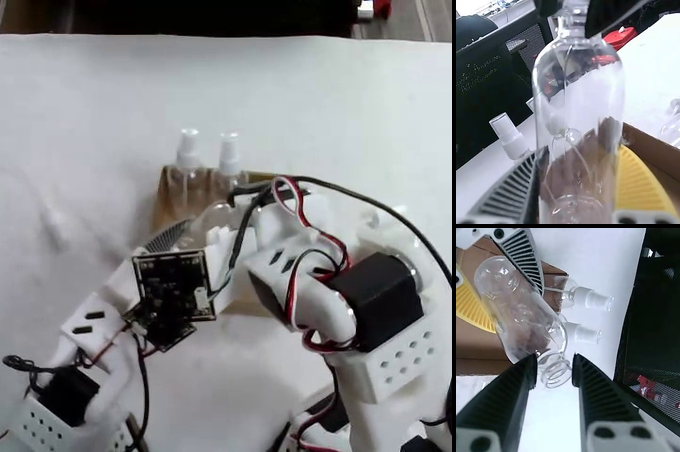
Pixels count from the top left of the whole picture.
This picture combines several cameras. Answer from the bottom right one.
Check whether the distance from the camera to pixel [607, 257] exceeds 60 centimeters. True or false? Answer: false
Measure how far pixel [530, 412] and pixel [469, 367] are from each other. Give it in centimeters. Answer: Around 16 centimeters.
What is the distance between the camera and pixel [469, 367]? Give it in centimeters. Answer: Around 28 centimeters.
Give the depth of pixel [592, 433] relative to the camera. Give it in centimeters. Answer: About 8 centimeters.
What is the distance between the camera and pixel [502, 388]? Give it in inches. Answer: Roughly 4 inches.
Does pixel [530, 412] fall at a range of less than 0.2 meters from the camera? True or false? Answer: false
